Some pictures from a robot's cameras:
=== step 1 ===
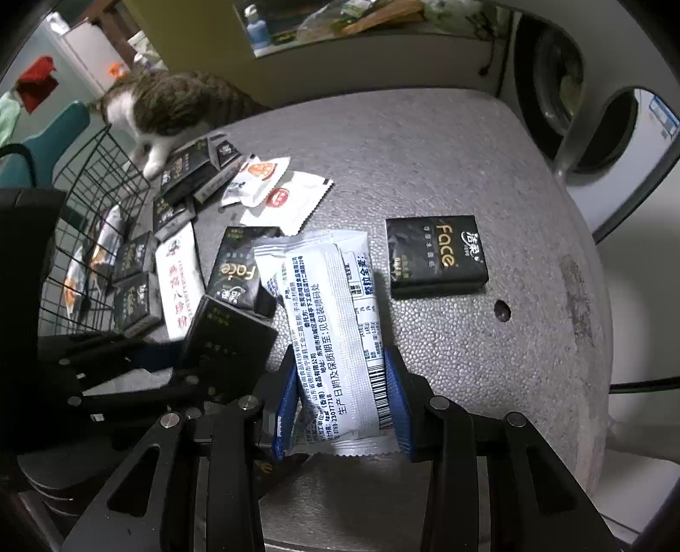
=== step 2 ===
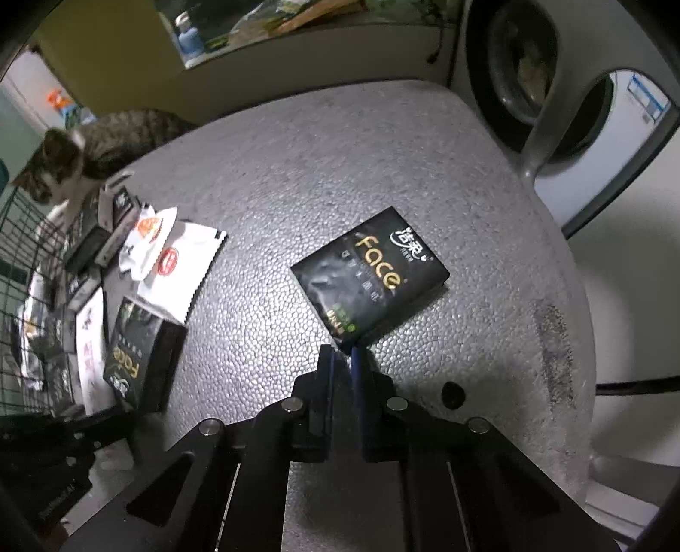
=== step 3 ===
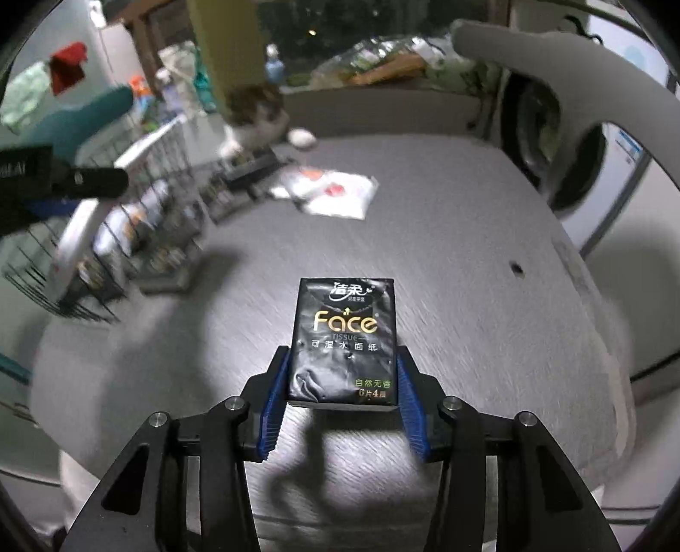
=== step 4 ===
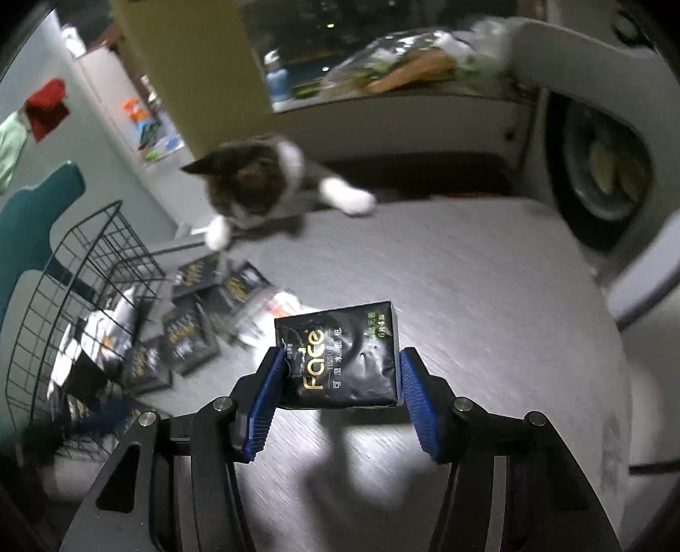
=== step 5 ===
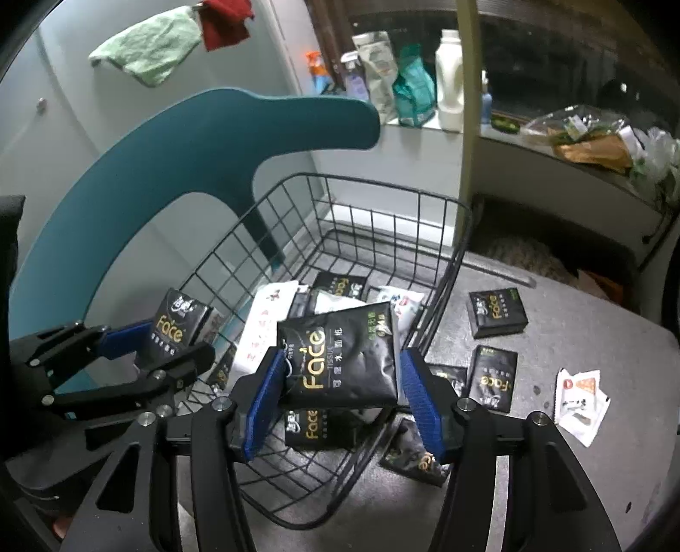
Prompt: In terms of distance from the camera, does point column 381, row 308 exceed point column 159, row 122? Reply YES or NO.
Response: NO

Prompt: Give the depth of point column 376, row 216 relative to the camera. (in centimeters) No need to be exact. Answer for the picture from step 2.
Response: 14 cm

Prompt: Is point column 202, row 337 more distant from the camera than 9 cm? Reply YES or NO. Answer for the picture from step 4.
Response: YES

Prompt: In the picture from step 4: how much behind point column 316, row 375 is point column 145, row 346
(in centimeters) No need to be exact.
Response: 9 cm

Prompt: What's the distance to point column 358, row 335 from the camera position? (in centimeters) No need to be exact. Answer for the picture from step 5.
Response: 11 cm

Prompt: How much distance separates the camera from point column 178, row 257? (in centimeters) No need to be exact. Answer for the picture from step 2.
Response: 16 cm

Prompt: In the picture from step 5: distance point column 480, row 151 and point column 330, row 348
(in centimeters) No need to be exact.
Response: 78 cm

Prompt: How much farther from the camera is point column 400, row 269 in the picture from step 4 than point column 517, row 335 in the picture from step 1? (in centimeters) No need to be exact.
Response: 7 cm

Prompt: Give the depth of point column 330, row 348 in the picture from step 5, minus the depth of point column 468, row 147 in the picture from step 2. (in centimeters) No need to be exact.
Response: -6 cm

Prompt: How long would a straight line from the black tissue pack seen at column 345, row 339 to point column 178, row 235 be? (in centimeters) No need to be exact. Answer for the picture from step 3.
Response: 22 cm

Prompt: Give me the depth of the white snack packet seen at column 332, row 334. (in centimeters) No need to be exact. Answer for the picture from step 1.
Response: 11 cm

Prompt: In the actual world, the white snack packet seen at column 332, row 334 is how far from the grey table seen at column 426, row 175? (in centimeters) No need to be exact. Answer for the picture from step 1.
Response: 16 cm

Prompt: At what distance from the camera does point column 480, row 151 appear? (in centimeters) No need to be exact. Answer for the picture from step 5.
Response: 64 cm

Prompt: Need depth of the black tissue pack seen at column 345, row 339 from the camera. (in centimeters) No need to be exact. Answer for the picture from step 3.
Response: 11 cm

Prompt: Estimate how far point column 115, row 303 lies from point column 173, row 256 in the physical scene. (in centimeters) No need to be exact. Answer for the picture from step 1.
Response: 9 cm

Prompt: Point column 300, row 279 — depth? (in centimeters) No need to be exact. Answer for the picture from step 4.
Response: 23 cm

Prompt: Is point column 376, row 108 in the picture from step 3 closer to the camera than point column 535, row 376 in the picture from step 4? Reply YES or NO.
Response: NO

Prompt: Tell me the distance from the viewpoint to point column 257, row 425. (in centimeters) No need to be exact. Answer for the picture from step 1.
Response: 7 cm

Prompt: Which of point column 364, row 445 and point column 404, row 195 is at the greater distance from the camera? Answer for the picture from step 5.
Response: point column 404, row 195

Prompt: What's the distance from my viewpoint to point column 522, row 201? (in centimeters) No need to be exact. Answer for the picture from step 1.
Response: 18 cm

